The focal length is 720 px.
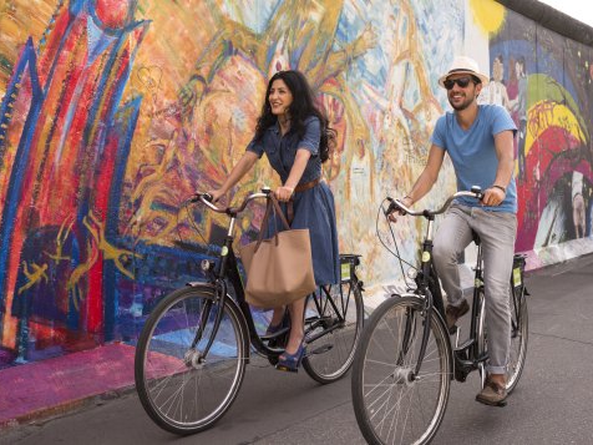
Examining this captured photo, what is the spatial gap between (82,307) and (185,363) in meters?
1.17

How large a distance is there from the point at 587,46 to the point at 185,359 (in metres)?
12.8

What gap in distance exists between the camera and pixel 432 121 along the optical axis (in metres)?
8.80

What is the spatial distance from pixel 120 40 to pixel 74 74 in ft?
1.48

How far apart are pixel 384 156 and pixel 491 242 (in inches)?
156

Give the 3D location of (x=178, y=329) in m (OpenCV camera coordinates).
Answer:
(-0.60, 0.55, 3.64)

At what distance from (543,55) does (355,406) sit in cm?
1051

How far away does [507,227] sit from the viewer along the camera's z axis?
3998mm

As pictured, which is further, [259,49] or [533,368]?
[259,49]

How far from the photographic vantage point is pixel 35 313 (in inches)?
167

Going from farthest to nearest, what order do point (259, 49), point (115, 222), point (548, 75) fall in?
1. point (548, 75)
2. point (259, 49)
3. point (115, 222)

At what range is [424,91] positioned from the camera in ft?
28.3

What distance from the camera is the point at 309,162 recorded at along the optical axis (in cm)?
432

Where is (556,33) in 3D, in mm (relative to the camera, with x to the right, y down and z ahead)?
(4521, -3299, 12721)

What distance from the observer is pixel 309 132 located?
13.7 feet

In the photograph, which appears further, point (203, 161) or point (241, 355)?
point (203, 161)

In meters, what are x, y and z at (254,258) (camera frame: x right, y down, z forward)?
(-0.23, 0.20, 3.91)

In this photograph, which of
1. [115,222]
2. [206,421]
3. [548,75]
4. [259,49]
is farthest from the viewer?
[548,75]

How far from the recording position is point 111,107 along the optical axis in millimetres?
4703

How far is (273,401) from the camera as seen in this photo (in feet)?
14.1

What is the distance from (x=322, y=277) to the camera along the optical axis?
14.3 ft

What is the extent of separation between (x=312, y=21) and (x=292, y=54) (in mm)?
484
